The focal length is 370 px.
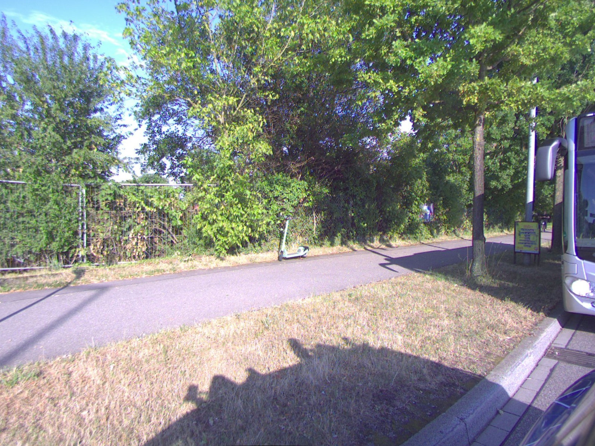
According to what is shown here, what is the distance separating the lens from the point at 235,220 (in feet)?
29.5

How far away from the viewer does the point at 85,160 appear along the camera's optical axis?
783 centimetres

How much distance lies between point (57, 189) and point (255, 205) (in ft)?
14.5

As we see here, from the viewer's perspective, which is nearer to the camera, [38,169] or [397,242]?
[38,169]

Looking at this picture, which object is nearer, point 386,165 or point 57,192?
point 57,192

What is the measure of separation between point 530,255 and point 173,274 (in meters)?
9.94

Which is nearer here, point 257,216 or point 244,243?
point 257,216

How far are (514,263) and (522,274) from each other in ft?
7.12

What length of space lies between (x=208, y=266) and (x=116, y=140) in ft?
13.8

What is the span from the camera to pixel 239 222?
27.4 ft

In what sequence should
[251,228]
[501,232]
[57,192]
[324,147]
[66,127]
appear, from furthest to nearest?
[501,232] → [324,147] → [251,228] → [66,127] → [57,192]

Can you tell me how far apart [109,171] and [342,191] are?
7.71 m

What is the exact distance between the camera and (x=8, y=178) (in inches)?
290

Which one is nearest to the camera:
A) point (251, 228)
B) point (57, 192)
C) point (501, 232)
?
point (57, 192)

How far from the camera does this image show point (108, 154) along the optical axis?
9100 millimetres

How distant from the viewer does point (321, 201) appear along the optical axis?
489 inches

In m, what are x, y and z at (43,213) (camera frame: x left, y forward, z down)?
(5.29, 7.33, -0.20)

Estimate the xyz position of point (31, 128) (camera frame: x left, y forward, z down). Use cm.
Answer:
(582, 766, -200)

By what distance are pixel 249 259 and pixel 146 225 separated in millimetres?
3438

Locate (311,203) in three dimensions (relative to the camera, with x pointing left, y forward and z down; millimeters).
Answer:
(-433, 11575, -593)

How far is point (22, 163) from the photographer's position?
7487mm

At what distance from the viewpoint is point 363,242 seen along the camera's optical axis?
45.5 ft

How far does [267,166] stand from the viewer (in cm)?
1165
